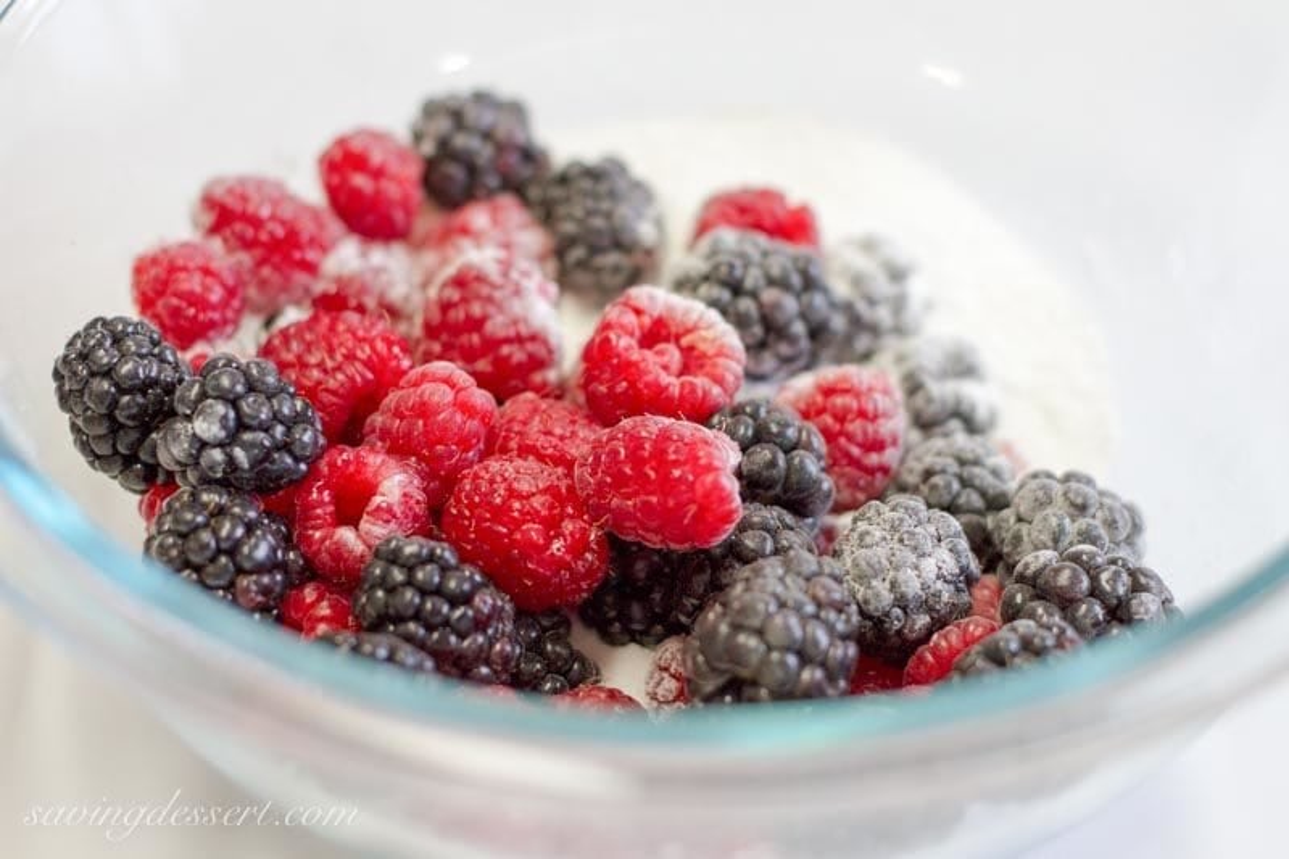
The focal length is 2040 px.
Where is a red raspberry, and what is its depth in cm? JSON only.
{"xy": [661, 358], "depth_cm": 27.6}
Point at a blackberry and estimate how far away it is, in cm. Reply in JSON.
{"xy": [1086, 592], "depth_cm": 25.3}
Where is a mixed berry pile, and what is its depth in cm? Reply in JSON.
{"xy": [609, 471], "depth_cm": 25.6}
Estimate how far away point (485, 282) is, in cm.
28.9
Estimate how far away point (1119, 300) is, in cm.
34.0
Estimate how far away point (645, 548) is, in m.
0.264
